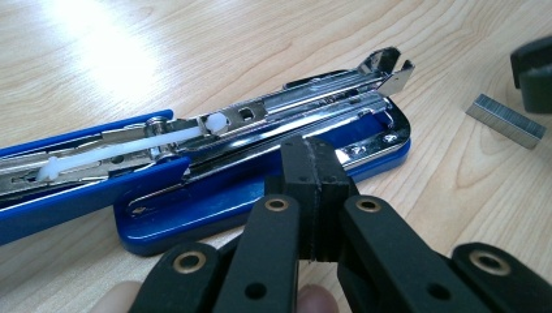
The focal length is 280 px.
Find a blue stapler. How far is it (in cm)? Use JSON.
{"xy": [177, 171], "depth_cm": 9.4}
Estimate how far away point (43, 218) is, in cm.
8.4
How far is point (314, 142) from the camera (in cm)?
9.4
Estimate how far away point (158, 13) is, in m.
0.20
